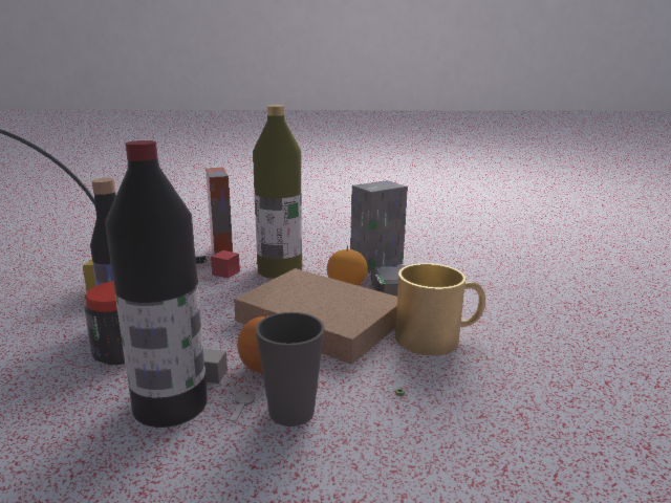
**is the cube seen at (x=215, y=365) closer than 92 cm to the camera
Return JSON.**
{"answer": true}

**the key seen at (x=242, y=401) further than 100 cm from cam
Return JSON.**
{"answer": false}

**Find the real distance, not the image one, between pixel (x=428, y=350) and the box seen at (x=379, y=222). In cm, please. Return JSON.**
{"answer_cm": 32.7}

